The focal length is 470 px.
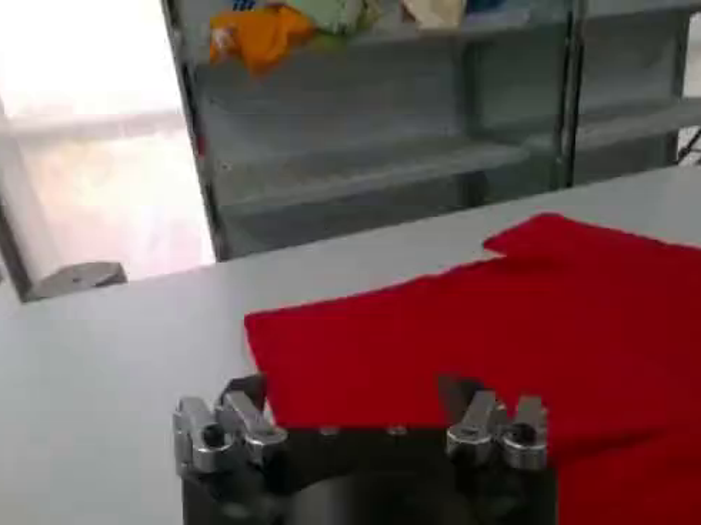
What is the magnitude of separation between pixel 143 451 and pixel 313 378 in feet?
0.461

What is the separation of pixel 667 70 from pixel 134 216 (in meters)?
2.138

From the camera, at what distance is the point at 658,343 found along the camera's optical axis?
401mm

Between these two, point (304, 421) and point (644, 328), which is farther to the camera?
point (644, 328)

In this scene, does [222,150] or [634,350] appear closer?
[634,350]

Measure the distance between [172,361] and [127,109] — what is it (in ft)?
4.418

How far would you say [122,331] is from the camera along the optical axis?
499 mm

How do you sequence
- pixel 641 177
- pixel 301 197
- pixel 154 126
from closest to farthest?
pixel 641 177, pixel 301 197, pixel 154 126

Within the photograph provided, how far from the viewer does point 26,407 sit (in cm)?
39.0

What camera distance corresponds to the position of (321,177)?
131.4 centimetres

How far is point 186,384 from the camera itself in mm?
404

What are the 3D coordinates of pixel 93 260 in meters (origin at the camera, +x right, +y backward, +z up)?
(-0.931, -1.650, 0.008)

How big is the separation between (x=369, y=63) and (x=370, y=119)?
17.2 cm

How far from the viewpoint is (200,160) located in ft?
3.326

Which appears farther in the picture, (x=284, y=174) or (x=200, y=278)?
(x=284, y=174)

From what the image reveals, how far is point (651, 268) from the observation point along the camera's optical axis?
0.519 metres

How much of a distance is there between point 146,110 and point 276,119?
444mm

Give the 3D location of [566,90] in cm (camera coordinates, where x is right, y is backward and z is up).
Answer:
(55.8, -125.6, 44.7)

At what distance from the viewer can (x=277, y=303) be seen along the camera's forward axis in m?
0.528

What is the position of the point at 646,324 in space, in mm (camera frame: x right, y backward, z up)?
(259, -426, -55)

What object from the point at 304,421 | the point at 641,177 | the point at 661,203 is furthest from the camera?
the point at 641,177

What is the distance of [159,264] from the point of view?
1.705 m

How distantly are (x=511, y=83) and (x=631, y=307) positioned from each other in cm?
142.6
